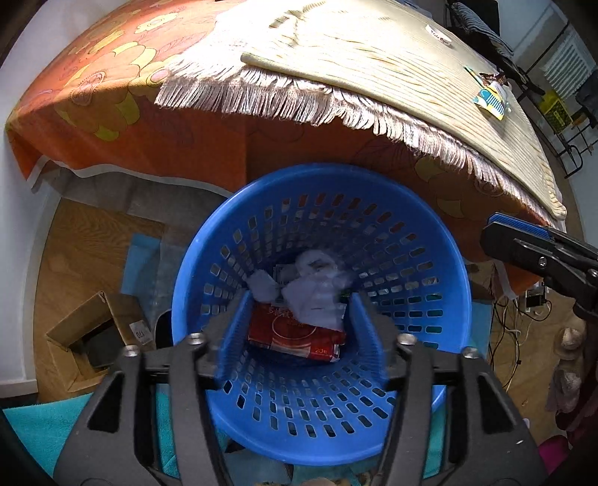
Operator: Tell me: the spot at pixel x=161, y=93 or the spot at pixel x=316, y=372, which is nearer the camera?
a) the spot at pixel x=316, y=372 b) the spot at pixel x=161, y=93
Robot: b)
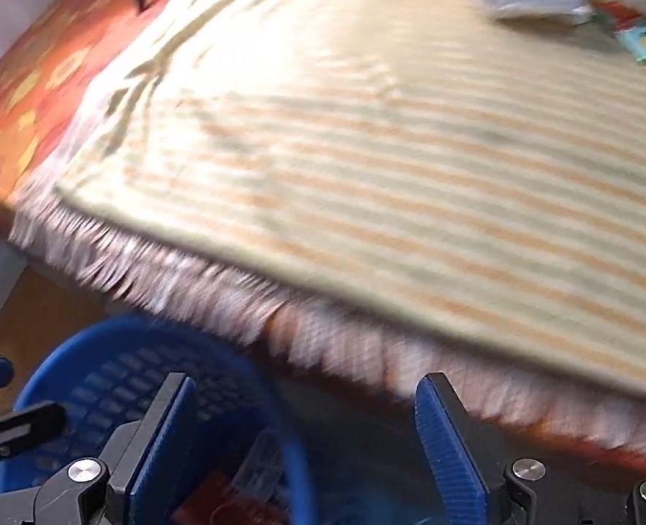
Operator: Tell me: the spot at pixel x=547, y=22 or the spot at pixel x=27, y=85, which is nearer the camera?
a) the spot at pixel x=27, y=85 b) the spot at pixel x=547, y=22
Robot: b)
